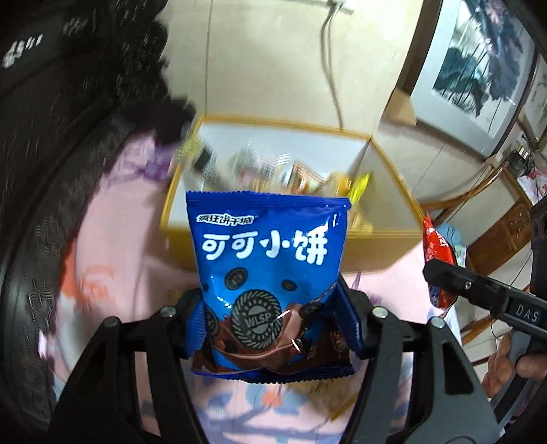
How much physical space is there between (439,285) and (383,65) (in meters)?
0.53

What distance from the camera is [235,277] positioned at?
84 millimetres

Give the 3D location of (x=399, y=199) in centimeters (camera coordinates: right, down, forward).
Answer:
(20.0, -2.8, 28.8)

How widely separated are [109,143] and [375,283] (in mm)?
561

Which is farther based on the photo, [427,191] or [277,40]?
[427,191]

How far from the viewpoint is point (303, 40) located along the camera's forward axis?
33.4cm

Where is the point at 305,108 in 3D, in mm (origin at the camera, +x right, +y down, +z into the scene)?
(82, -278, 477)

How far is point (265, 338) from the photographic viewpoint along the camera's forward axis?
0.08 m

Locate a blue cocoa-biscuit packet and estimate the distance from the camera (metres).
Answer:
[270, 253], 0.086 metres

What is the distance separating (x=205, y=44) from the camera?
12.77 inches

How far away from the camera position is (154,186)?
35.7cm

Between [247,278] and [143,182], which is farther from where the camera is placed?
[143,182]

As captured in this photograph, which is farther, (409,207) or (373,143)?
(373,143)

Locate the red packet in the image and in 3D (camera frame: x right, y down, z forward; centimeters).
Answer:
(436,246), at (12.2, 2.1, 12.1)

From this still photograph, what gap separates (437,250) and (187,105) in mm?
480

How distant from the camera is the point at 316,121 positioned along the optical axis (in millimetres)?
511

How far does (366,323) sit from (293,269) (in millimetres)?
38

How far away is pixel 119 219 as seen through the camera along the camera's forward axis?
29.8 centimetres

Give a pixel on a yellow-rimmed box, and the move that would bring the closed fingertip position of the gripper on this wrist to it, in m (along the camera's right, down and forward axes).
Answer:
(274,124), offset (0.001, -0.195, 0.207)

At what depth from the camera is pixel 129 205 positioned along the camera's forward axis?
0.32 meters

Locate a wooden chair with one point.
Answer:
(506, 225)
